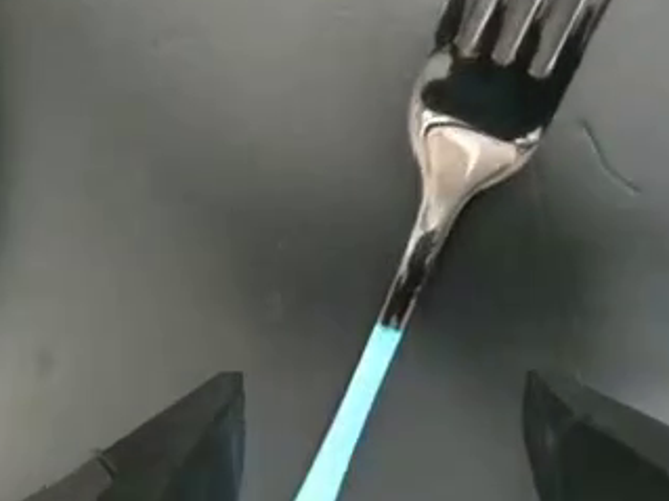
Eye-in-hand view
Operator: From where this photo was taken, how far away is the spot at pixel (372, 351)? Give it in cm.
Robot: ~14.1 centimetres
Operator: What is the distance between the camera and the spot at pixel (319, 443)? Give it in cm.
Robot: ~14.7 centimetres
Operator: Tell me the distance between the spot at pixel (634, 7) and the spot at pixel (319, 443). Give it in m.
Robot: ~0.104 metres
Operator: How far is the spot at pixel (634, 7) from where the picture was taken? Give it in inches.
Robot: ~4.8 inches
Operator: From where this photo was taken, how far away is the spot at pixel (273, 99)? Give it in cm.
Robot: ~13.6 centimetres
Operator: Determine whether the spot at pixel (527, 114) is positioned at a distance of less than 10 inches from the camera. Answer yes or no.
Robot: Yes
